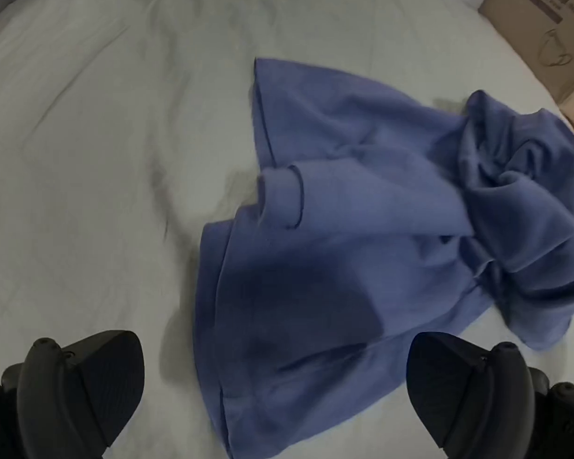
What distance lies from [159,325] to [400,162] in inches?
6.56

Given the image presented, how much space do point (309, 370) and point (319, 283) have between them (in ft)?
0.15

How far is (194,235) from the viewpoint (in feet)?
0.43

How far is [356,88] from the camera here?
17.5cm

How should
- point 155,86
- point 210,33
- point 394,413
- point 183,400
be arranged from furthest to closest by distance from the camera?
1. point 210,33
2. point 155,86
3. point 394,413
4. point 183,400

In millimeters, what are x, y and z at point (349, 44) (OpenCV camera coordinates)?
(68, -194, 229)

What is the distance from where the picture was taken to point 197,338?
0.382 feet

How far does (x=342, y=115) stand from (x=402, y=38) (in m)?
0.22

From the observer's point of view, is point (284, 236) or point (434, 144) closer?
point (284, 236)

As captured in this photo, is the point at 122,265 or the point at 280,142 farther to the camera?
the point at 280,142

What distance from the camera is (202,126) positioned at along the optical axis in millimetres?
157

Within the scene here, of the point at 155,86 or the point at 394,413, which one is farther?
the point at 155,86

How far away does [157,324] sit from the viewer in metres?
0.11

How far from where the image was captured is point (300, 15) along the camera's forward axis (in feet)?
0.78

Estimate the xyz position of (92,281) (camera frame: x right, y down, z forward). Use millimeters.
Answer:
(-100, 29, 112)

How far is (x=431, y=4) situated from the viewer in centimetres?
40.1

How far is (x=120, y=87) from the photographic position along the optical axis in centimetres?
15.7

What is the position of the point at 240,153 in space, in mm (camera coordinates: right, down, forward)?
(-28, -46, 154)

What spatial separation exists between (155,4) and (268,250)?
1.045 feet

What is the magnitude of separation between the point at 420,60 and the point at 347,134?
0.670 feet

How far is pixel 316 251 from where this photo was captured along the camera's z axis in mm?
139

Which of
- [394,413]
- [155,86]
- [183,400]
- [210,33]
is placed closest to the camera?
[183,400]

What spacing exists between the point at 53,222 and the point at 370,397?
209 mm
